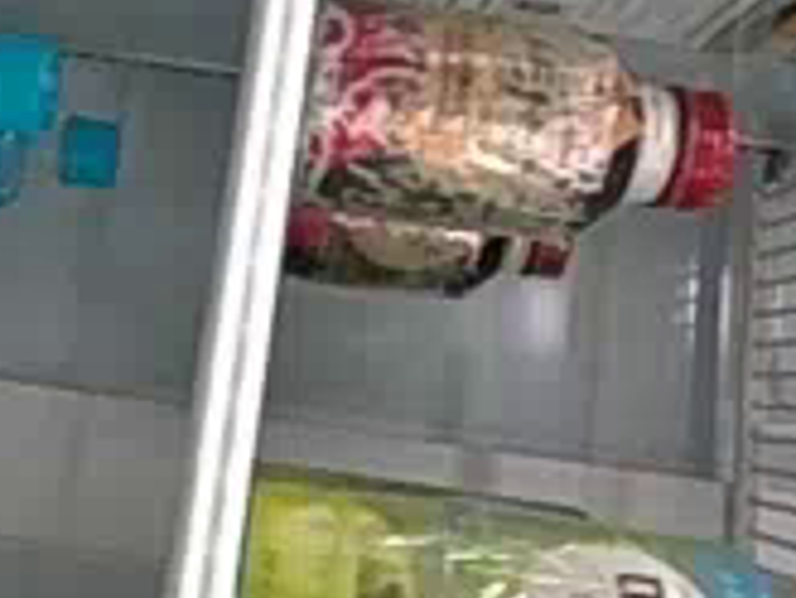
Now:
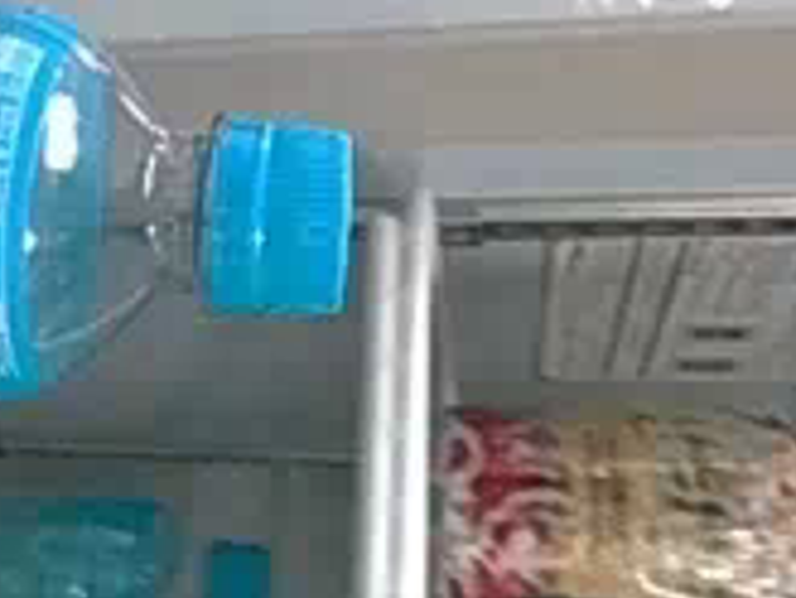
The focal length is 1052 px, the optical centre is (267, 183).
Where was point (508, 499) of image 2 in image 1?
[371, 72]
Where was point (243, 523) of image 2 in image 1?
[97, 103]
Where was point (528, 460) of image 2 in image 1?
[393, 42]
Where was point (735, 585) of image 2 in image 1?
[543, 159]
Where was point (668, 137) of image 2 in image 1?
out of view
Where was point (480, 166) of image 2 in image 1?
out of view
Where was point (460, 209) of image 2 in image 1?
out of view
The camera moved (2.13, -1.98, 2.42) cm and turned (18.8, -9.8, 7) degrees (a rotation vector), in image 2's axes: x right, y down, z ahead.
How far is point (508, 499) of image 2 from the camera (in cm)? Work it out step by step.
Match in image 1: (371, 72)
Lens distortion: small
With the camera's turn undone = (371, 72) rotated by (-18.8, 9.8, -7) degrees = (569, 399)
Shift in y = 399 - 499 = -100 px
Pixels from centre = 399 - 183 = 216 px
Depth = (focal length * move down - pixels from centre * move ahead) / shift = (1052 * (-1.98) - 216 * 2.42) / (-100) = (-2082.96 - 522.72) / (-100) = -2605.68 / (-100) = 26.1 cm
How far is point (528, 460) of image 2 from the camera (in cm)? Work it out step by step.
Match in image 1: (393, 42)
Lens distortion: small
With the camera's turn undone = (393, 42) rotated by (-18.8, 9.8, -7) degrees = (587, 365)
Shift in y = 365 - 460 = -95 px
Pixels from centre = 365 - 183 = 182 px
Depth = (focal length * move down - pixels from centre * move ahead) / shift = (1052 * (-1.98) - 182 * 2.42) / (-95) = (-2082.96 - 440.44) / (-95) = -2523.4 / (-95) = 26.6 cm
